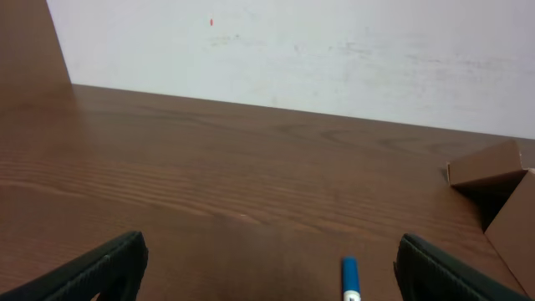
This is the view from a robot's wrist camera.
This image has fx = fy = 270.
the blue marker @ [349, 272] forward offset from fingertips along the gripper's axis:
12 centimetres
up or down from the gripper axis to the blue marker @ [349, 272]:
Down
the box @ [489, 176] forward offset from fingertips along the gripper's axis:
22 centimetres
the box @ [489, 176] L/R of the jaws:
Right
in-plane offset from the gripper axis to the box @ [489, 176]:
Right: 27 centimetres; down: 10 centimetres
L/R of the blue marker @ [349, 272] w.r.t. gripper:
Right
